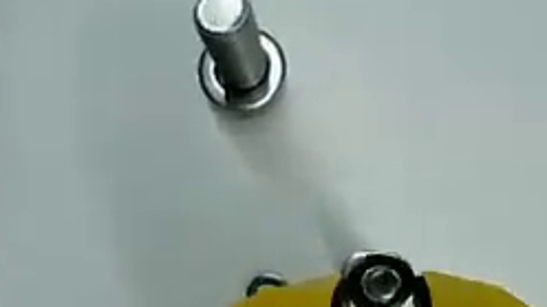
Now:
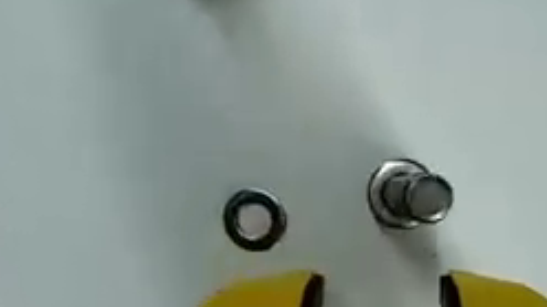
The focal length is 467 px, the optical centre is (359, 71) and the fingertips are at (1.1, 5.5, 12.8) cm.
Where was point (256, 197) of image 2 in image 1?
[269, 280]
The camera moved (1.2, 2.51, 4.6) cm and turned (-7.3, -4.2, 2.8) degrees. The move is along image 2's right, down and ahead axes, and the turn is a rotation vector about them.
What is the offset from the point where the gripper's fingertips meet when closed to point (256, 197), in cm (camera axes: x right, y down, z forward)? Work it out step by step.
Same point in image 1: (269, 280)
Lens distortion: too large to triangulate
Depth ≈ 13.8 cm
Right of the camera ≈ -3.2 cm
Down from the camera ≈ 3.9 cm
From the fingertips = (right, down, depth) - fingertips = (-3.2, 3.9, 13.8) - (1.1, 5.5, 12.8) = (-4.3, -1.6, 1.0) cm
Would closing now pinch that exact spot? maybe
